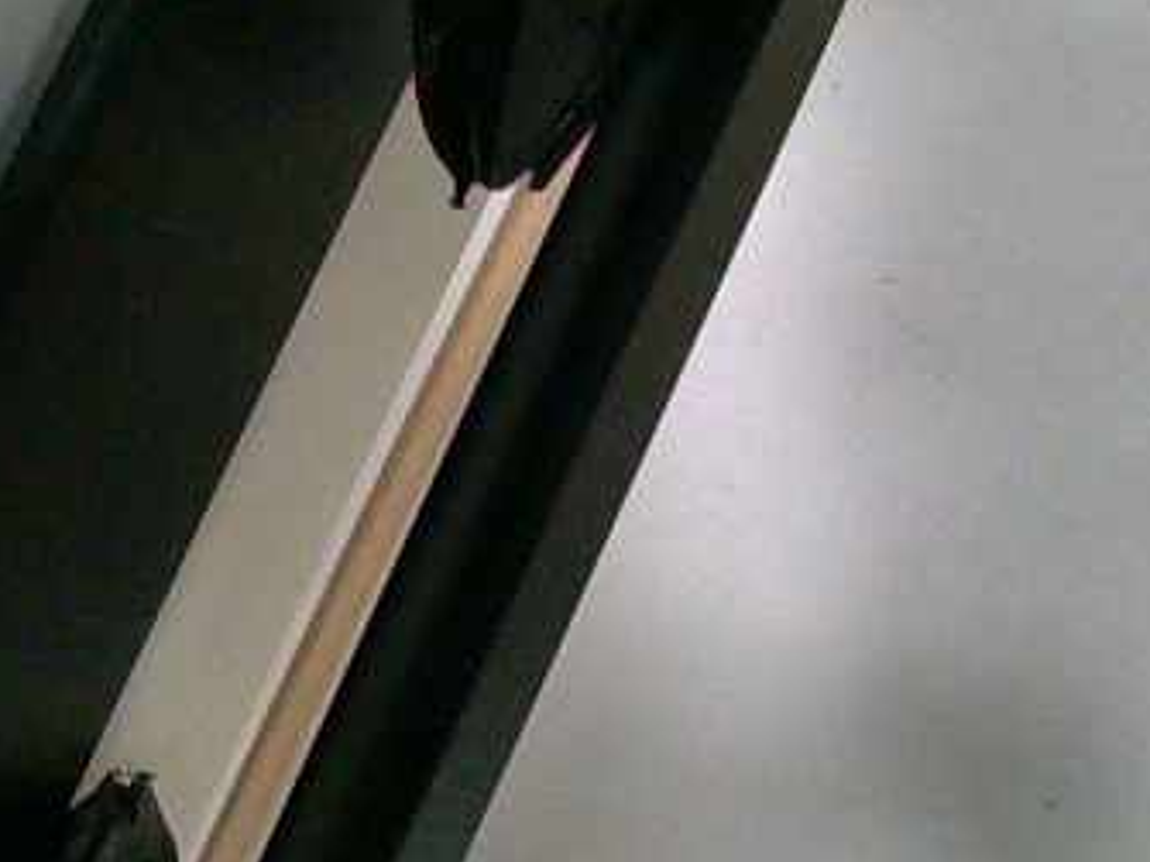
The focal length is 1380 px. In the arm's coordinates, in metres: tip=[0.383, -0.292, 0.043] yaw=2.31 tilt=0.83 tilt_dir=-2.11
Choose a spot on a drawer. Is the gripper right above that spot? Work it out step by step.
Drawer: at (1086, 523)
Spot straight below the gripper: (848, 836)
Gap right in the image ≈ 0.039 m
Gap up in the image ≈ 0.049 m
Image right, in the arm's axes = (cos(yaw), sin(yaw)) = (cos(2.31), sin(2.31)) = (-0.674, 0.739)
Image up, in the arm's axes = (-sin(yaw), cos(yaw)) = (-0.739, -0.674)
Move = gap right * image right + gap up * image up = 0.039 * (-0.674, 0.739) + 0.049 * (-0.739, -0.674) = (-0.062, -0.004) m
Goal = tip + move = (0.383, -0.292) + (-0.062, -0.004) = (0.321, -0.296) m
Distance to move = sqrt((-0.062)^2 + (-0.004)^2) = 0.062 m
Lined up (within 0.02 m)? 0.062 >= 0.02, so no
